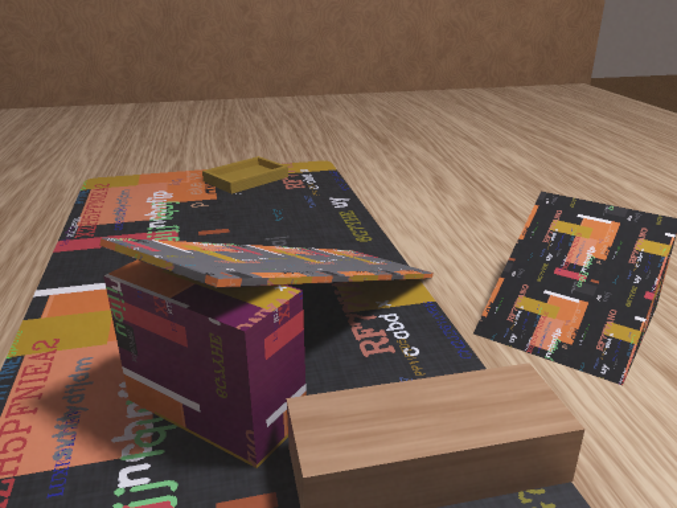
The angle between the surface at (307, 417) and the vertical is 90 degrees.
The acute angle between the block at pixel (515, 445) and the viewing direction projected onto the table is 78 degrees.
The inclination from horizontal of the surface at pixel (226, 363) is 90 degrees.
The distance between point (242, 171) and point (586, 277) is 15 in.
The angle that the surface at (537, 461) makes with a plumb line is 0 degrees.
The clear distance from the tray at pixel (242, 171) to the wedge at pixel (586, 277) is 11 in.
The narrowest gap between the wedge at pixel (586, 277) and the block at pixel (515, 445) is 2 in.
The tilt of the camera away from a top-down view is 64 degrees.
